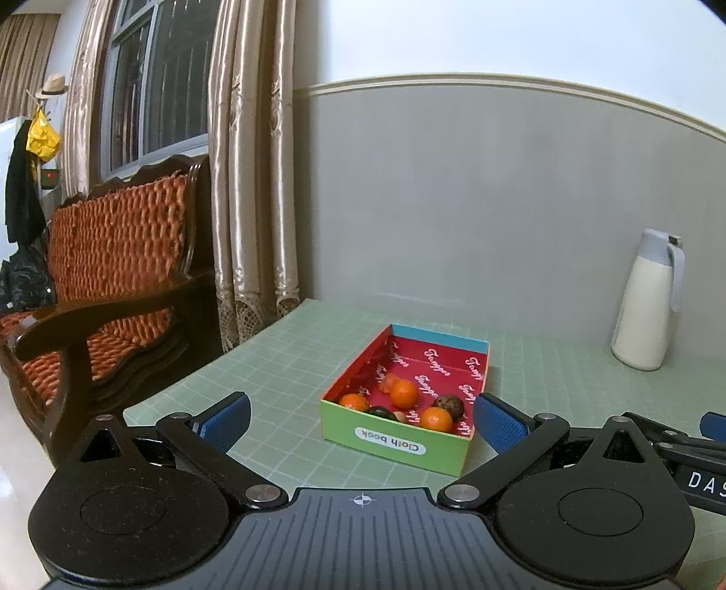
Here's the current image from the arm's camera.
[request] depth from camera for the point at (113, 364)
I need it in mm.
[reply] 689 mm
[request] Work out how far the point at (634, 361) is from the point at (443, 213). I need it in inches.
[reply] 19.7 in
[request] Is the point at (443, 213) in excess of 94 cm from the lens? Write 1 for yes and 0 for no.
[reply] 0
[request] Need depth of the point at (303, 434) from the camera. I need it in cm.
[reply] 37.9 cm
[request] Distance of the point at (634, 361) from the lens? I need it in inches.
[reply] 19.2 in
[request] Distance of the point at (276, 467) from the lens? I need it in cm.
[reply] 32.4 cm
